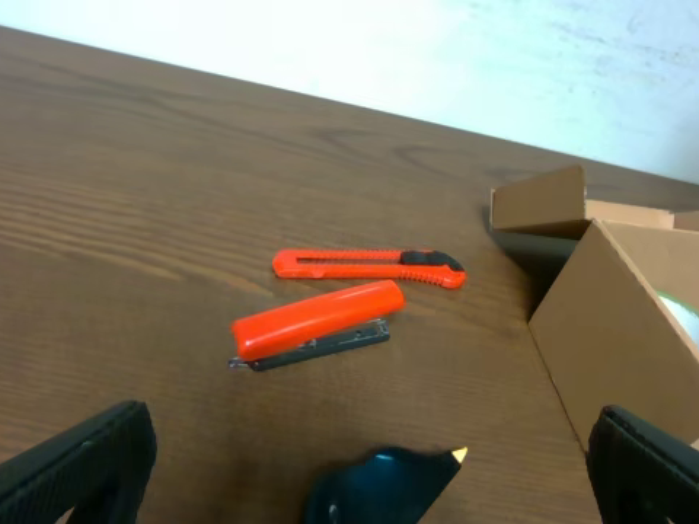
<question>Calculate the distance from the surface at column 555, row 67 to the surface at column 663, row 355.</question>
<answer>43.4 centimeters</answer>
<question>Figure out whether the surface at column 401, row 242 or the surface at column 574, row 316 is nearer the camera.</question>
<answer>the surface at column 574, row 316</answer>
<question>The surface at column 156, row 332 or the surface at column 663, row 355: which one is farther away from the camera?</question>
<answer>the surface at column 156, row 332</answer>
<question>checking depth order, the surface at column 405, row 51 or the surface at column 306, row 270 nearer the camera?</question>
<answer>the surface at column 306, row 270</answer>
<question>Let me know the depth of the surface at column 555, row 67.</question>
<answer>54.6 centimeters</answer>
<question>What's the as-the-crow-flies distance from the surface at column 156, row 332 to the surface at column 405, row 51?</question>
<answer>43.1 centimeters</answer>
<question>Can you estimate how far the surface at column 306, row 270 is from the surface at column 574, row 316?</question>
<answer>17.9 centimeters</answer>
